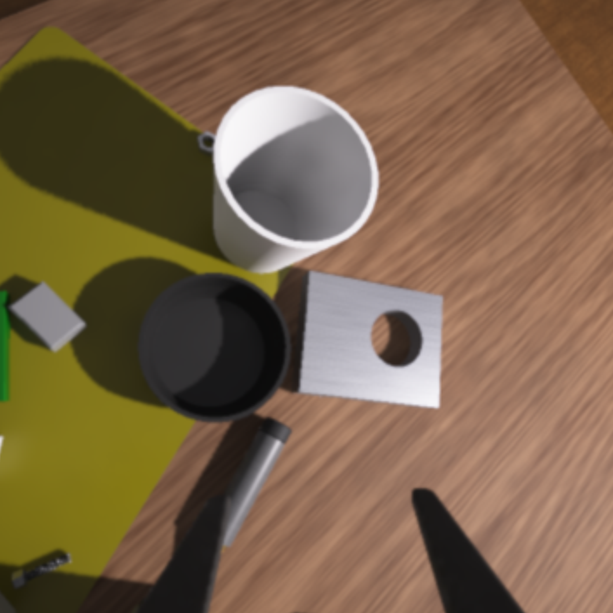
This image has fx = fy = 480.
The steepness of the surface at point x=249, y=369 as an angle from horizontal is 1 deg.
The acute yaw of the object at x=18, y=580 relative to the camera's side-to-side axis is 21 deg.
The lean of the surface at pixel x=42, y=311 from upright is 90 deg.
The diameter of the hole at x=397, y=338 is 4.0 centimeters.
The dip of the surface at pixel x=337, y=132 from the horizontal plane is 82 deg.
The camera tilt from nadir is 22 deg.
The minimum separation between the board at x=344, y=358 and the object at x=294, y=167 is 1.1 centimeters.
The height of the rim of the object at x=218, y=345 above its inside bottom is 2.9 centimeters.
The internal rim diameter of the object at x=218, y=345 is 8.1 centimeters.
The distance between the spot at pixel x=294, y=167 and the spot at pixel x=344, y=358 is 12.6 centimeters.
